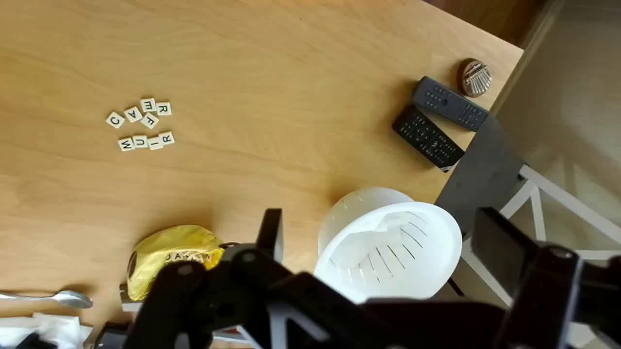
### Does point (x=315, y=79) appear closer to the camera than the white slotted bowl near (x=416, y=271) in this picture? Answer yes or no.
yes

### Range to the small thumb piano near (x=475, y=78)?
approx. 59.7 cm

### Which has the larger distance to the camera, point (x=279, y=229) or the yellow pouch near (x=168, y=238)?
the yellow pouch near (x=168, y=238)

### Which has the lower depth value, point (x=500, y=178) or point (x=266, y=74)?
point (x=266, y=74)

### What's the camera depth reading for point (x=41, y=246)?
approx. 59.8 cm

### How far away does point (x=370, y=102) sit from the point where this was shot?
approx. 60.5 cm

